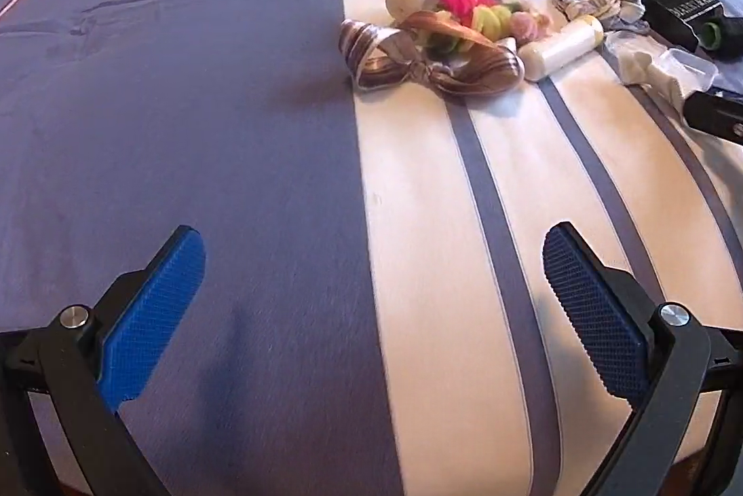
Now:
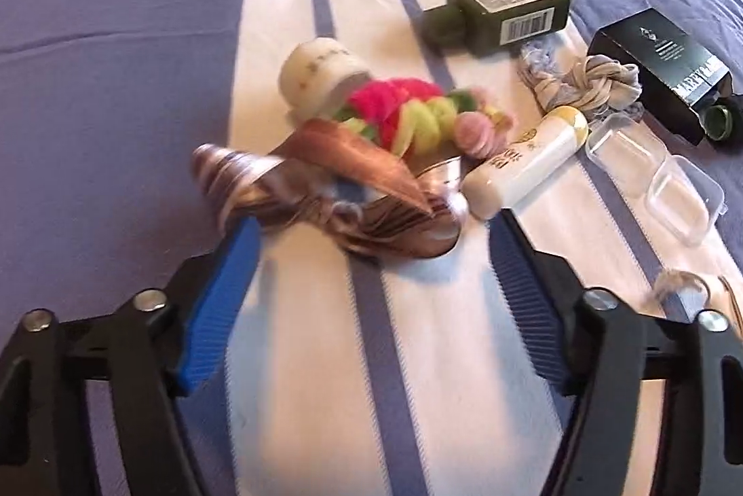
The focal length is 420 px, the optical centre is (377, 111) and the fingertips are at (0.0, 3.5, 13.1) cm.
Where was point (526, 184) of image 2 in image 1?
[560, 59]
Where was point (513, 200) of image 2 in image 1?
[552, 68]
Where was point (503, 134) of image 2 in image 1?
[543, 28]
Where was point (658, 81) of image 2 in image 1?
[660, 7]
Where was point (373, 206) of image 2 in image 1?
[458, 69]
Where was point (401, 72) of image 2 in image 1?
out of view
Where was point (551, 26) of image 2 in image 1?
out of view
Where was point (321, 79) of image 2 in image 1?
out of view
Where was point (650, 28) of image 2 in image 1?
out of view
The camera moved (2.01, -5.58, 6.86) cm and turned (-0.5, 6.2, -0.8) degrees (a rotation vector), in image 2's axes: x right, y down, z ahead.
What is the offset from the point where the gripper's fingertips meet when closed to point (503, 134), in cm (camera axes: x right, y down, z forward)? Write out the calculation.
In image 1: (543, 28)
Lens distortion: too large to triangulate
Depth ≈ 15.6 cm
Right of the camera ≈ 4.9 cm
Down from the camera ≈ 0.9 cm
Offset = (right, down, depth) - fingertips = (4.9, 0.9, 15.6) - (0.0, 3.5, 13.1) = (4.9, -2.6, 2.5) cm
Is that point where the fingertips would close? no
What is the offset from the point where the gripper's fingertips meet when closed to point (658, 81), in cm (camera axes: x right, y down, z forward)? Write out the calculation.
In image 1: (660, 7)
Lens distortion: too large to triangulate
Depth ≈ 18.0 cm
Right of the camera ≈ 14.4 cm
Down from the camera ≈ -1.5 cm
Offset = (right, down, depth) - fingertips = (14.4, -1.5, 18.0) - (0.0, 3.5, 13.1) = (14.4, -5.0, 4.9) cm
Is that point where the fingertips would close? no
